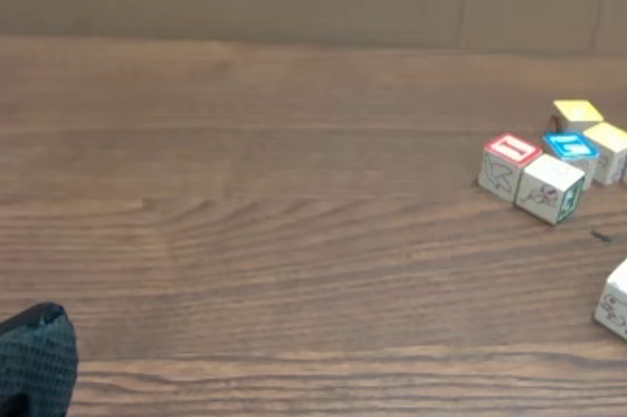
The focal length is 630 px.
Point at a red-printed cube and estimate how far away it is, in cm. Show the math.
Position in the image: (504, 162)
Endpoints: (488, 191), (520, 139)
Apparent span = √((520 − 488)² + (191 − 139)²) = 61 px
Physical span ≈ 4.2 cm
Distance = focal length × physical span / apparent span = 630 × 4.2 / 61 = 43.4 cm
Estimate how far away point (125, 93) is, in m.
0.500
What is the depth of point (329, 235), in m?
0.373
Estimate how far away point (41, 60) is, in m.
0.537
